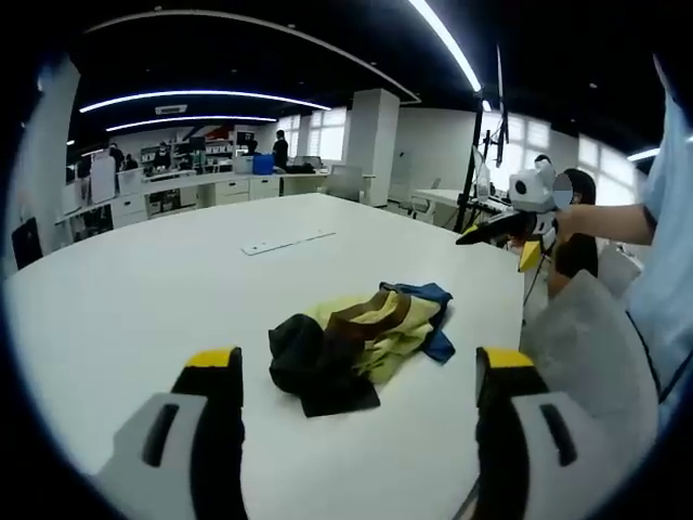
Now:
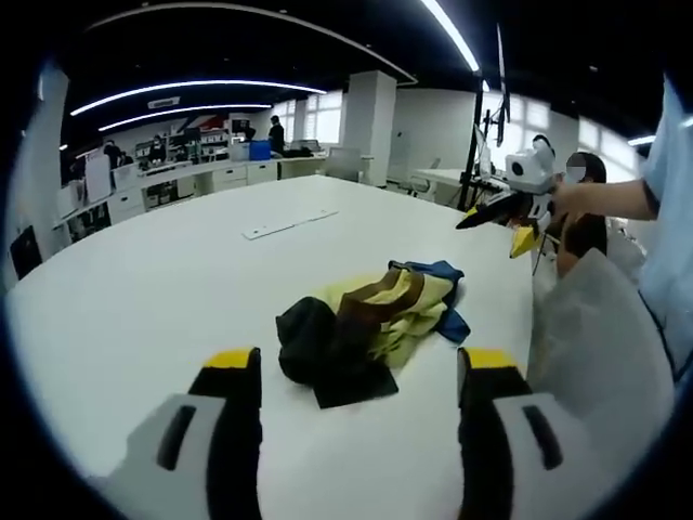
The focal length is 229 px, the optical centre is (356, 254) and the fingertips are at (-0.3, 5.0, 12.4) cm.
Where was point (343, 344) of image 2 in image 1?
[329, 359]
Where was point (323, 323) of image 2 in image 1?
[311, 339]
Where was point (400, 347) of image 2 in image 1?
[383, 364]
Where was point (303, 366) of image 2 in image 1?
[292, 378]
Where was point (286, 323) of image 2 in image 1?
[277, 336]
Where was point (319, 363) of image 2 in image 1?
[307, 376]
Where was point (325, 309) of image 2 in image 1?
[314, 326]
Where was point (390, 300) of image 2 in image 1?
[375, 320]
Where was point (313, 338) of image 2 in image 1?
[302, 352]
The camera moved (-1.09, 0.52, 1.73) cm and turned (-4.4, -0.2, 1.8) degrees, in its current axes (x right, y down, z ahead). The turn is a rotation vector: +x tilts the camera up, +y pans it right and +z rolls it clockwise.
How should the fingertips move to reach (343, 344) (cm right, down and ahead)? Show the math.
Match in image 1: (329, 359)
Lens distortion: small
With the camera's turn undone = (329, 359) rotated by (4.4, 0.2, -1.8) degrees = (334, 339)
Parallax in x = 334 - 343 = -9 px, too small to triangulate
Estimated depth: about 19.9 cm
Right of the camera: about -1.2 cm
Down from the camera: about 8.2 cm
From the fingertips = (right, down, depth) - fingertips = (-1.2, 8.2, 19.9) - (-0.3, 5.0, 12.4) = (-0.9, 3.2, 7.5) cm
Would the fingertips close on that exact spot? no
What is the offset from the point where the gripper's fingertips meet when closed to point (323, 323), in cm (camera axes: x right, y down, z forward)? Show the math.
Match in image 1: (311, 339)
Lens distortion: small
With the camera's turn undone = (311, 339) rotated by (4.4, 0.2, -1.8) degrees = (315, 321)
Parallax in x = 315 - 323 = -8 px, too small to triangulate
Estimated depth: about 20.6 cm
Right of the camera: about -3.1 cm
Down from the camera: about 6.4 cm
From the fingertips = (right, down, depth) - fingertips = (-3.1, 6.4, 20.6) - (-0.3, 5.0, 12.4) = (-2.8, 1.4, 8.2) cm
Would the fingertips close on that exact spot? no
